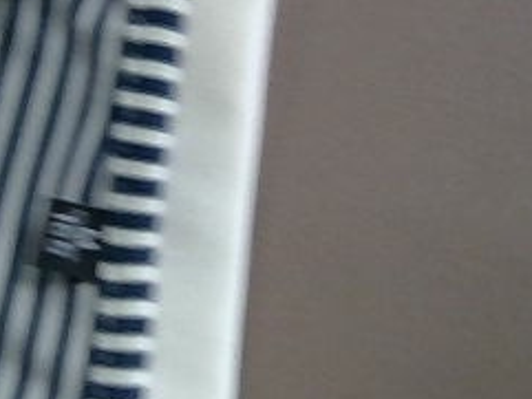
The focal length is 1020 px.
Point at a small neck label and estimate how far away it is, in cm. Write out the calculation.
Location: (71, 241)
Edge pixels: (64, 273), (80, 202)
Apparent size = √((80 − 64)² + (273 − 202)²) = 73 px
Physical size ≈ 1.4 cm
Distance from the camera = focal length × physical size ÷ apparent size = 1020 × 1.4 ÷ 73 = 19.6 cm
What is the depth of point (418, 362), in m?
0.225
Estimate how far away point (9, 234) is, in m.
0.194
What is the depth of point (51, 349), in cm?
19.6
